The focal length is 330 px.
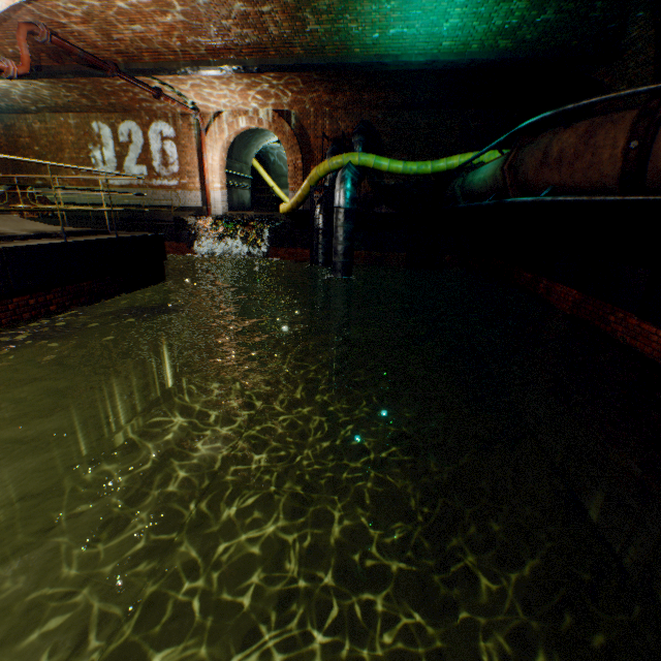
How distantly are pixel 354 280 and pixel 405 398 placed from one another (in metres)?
4.90

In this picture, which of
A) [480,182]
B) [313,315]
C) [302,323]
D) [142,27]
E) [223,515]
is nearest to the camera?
[223,515]

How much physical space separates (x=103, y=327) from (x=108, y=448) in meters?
2.66

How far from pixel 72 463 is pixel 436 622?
23.6 ft

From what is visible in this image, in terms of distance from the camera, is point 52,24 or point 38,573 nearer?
point 38,573

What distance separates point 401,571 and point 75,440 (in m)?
6.75

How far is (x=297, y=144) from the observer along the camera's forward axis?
13648mm

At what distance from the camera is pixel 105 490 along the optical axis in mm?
6605

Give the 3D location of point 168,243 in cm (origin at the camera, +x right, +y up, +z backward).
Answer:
(-672, 363, -1373)

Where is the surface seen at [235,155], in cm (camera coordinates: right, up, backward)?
(-492, 912, -1722)

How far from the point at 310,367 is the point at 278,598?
7.91m

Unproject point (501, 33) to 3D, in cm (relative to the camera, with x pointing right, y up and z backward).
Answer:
(385, 669, -744)

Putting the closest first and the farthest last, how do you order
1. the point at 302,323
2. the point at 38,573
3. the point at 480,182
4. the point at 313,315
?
the point at 38,573 < the point at 480,182 < the point at 313,315 < the point at 302,323

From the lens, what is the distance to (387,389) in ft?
38.3

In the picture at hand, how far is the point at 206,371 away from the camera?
1233cm

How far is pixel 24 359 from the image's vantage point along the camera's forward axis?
18.2 feet

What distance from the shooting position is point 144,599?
5230 mm

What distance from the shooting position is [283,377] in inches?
482

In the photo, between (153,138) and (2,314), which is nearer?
(2,314)

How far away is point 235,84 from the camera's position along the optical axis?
11.6 m

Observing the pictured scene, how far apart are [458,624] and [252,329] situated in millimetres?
11601

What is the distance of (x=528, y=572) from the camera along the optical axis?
17.9ft
